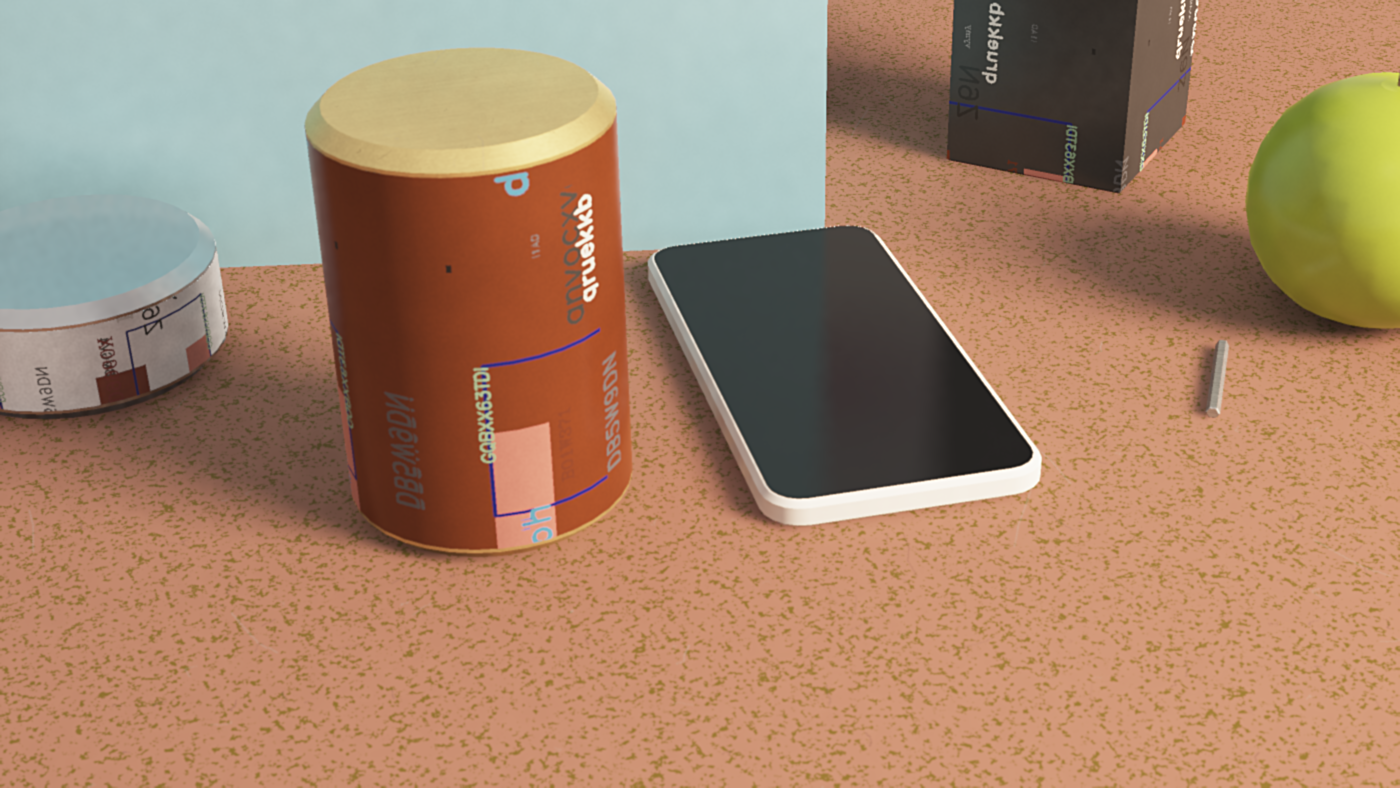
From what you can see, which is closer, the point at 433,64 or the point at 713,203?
the point at 433,64

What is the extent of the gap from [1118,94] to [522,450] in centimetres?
28.3

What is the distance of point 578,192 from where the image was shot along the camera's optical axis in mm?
459

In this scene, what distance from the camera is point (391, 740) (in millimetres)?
438

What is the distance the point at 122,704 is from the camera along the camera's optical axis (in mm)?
450

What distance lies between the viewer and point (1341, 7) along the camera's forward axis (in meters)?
0.842

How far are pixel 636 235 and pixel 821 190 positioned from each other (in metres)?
0.062

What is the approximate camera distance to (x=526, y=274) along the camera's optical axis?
0.459m

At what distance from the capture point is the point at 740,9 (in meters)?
0.612

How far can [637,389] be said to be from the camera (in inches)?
22.47

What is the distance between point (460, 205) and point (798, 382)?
142 millimetres

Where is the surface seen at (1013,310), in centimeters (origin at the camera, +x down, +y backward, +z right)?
(-2.6, -60.8, 9.6)

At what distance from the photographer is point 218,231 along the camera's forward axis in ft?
2.098

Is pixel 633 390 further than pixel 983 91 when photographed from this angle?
No

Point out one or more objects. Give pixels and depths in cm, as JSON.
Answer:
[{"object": "can", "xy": [475, 295], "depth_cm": 45.8}, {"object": "phone", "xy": [836, 378], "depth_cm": 55.7}]

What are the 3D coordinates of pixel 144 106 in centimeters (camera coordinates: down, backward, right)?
(-8.9, -61.7, -17.2)

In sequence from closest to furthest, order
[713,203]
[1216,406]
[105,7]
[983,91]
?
1. [1216,406]
2. [105,7]
3. [713,203]
4. [983,91]

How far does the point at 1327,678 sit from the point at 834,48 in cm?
42.5
